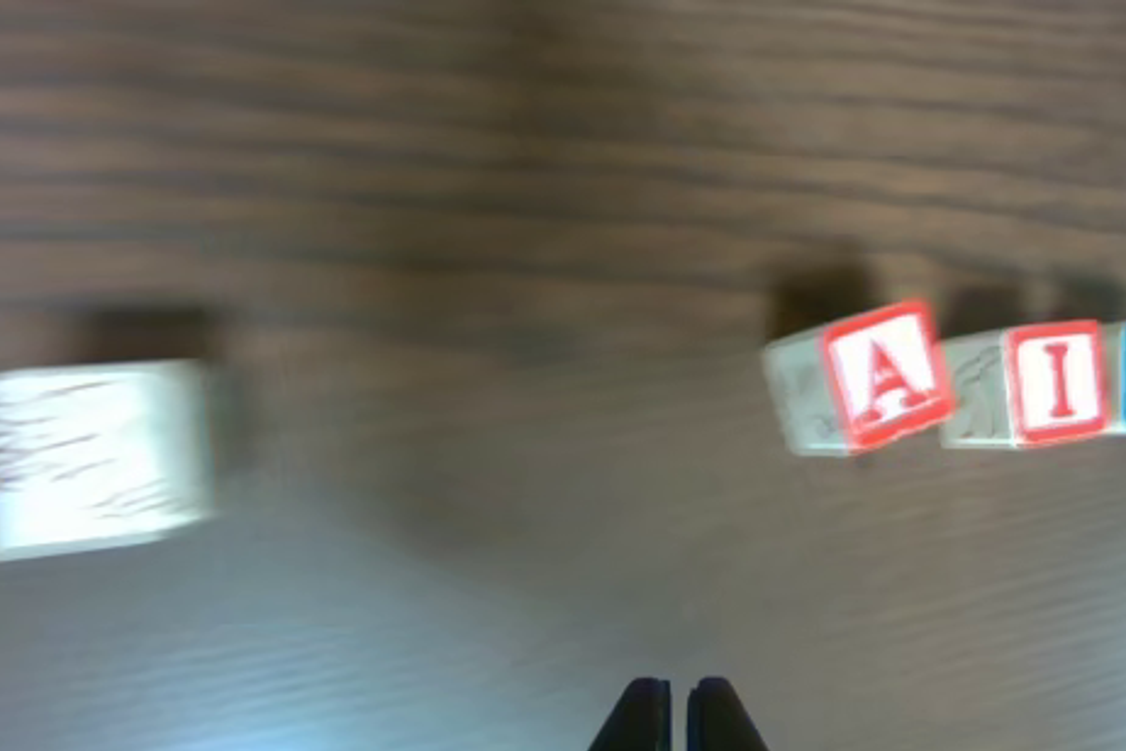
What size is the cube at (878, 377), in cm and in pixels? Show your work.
Physical size ≈ 4.2 cm
Opposite edges: (779, 408), (942, 358)
Apparent size = sqrt((942 - 779)^2 + (408 - 358)^2) = 170 px
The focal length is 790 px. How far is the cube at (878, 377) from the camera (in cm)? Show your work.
Depth = focal length * physical size / apparent size = 790 * 4.2 / 170 = 19.5 cm
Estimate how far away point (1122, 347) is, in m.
0.206
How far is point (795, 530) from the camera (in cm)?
21.2
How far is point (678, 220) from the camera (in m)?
0.202
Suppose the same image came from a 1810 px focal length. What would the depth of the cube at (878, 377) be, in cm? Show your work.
Depth = focal length * physical size / apparent size = 1810 * 4.2 / 170 = 44.7 cm
